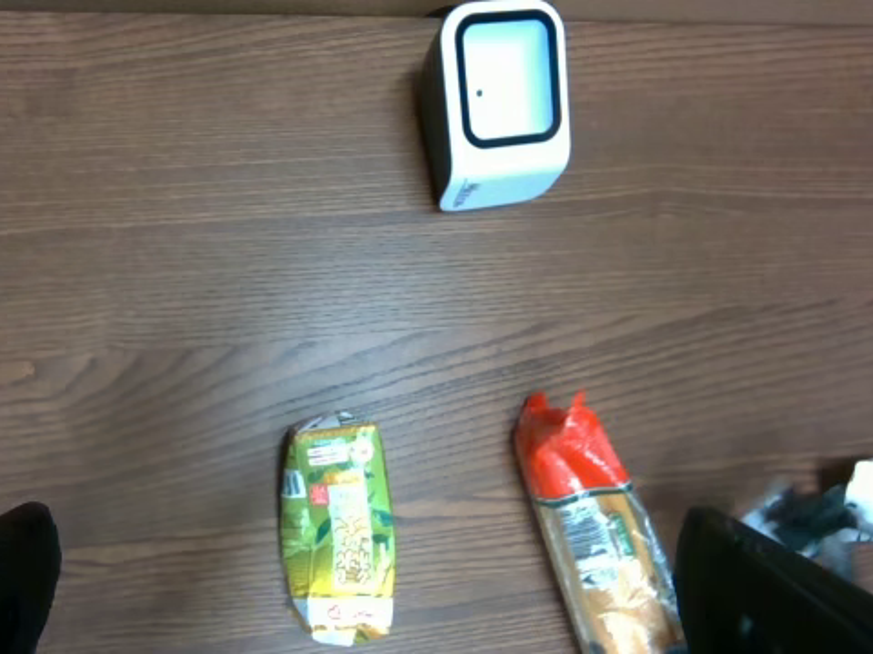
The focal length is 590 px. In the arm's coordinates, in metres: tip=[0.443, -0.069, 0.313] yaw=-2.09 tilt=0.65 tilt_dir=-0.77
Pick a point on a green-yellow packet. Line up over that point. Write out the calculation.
Green-yellow packet: at (339, 538)
Going straight down, the gripper lands at: (271, 455)
Gap right in the picture ~ 0.042 m
Gap up in the picture ~ -0.050 m
Picture right, in the arm's axes = (cos(yaw), sin(yaw)) = (cos(-2.09), sin(-2.09)) = (-0.496, -0.868)
Picture up, in the arm's axes = (-sin(yaw), cos(yaw)) = (0.868, -0.496)
Move = gap right * picture right + gap up * picture up = 0.042 * (-0.496, -0.868) + (-0.050) * (0.868, -0.496) = (-0.064, -0.012) m
Goal = tip + move = (0.443, -0.069) + (-0.064, -0.012) = (0.379, -0.081) m
Length of the move = sqrt((-0.064)**2 + (-0.012)**2) = 0.065 m
Lined up before moving (within 0.02 m)? 0.065 >= 0.02, so no
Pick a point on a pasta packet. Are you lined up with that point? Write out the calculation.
Pasta packet: at (601, 538)
Going straight down, the gripper lands at: (271, 455)
Gap right in the picture ~ 0.212 m
Gap up in the picture ~ -0.050 m
Picture right, in the arm's axes = (cos(yaw), sin(yaw)) = (cos(-2.09), sin(-2.09)) = (-0.496, -0.868)
Picture up, in the arm's axes = (-sin(yaw), cos(yaw)) = (0.868, -0.496)
Move = gap right * picture right + gap up * picture up = 0.212 * (-0.496, -0.868) + (-0.050) * (0.868, -0.496) = (-0.149, -0.159) m
Goal = tip + move = (0.443, -0.069) + (-0.149, -0.159) = (0.294, -0.228) m
Length of the move = sqrt((-0.149)**2 + (-0.159)**2) = 0.218 m
Lined up (within 0.02 m)? 0.218 >= 0.02, so no
